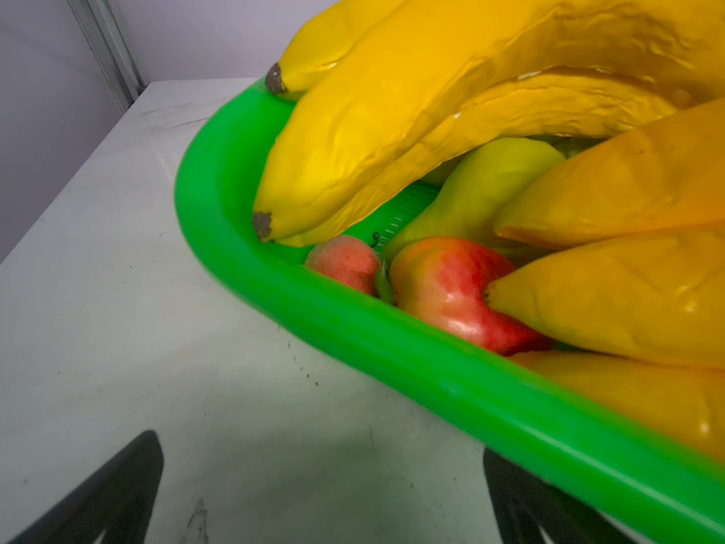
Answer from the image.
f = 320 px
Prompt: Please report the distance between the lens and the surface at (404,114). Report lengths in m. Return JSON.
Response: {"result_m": 0.098}

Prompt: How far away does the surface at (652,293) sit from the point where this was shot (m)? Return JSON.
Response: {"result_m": 0.083}

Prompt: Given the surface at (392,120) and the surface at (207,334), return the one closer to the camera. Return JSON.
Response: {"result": "surface at (392,120)"}

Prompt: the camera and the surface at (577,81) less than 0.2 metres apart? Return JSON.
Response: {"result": true}

